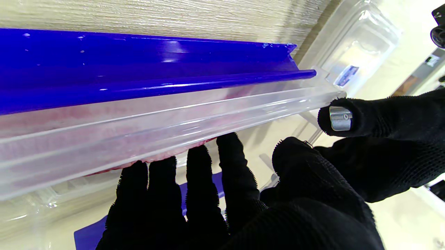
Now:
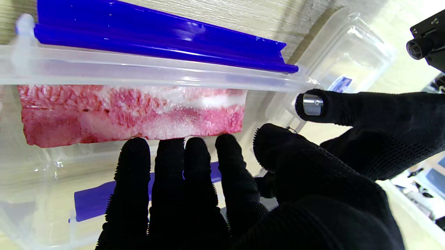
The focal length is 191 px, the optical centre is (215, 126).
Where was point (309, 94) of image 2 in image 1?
[335, 106]
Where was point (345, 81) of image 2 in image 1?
[352, 70]
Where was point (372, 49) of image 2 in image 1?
[380, 33]
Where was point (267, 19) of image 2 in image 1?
[272, 13]
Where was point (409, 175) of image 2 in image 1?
hidden
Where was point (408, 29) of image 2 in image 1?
[415, 7]
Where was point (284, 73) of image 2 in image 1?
[299, 81]
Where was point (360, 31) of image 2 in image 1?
[373, 15]
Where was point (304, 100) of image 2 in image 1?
[331, 114]
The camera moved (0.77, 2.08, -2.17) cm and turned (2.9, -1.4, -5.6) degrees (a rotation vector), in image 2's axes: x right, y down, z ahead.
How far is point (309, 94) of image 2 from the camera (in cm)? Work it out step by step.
Match in image 1: (335, 106)
Lens distortion: small
Corrected for the turn = (335, 106) rotated by (-2.9, 1.4, 5.6) degrees = (342, 128)
Disparity in y = 128 - 94 = 34 px
Pixels from centre = 128 - 126 = 2 px
Depth = (focal length * move down - pixels from centre * move ahead) / disparity = (191 * 2.08 - 2 * (-2.17)) / 34 = (397.28 - (-4.34)) / 34 = 401.62 / 34 = 11.8 cm
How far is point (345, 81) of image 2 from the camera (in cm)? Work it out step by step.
Match in image 1: (352, 70)
Lens distortion: small
Corrected for the turn = (352, 70) rotated by (-2.9, 1.4, 5.6) degrees = (362, 93)
Disparity in x = 362 - 345 = 17 px
Pixels from centre = 362 - 215 = 147 px
Depth = (focal length * move right - pixels from centre * move ahead) / disparity = (191 * 0.77 - 147 * (-2.17)) / 17 = (147.07 - (-318.99)) / 17 = 466.06 / 17 = 27.4 cm
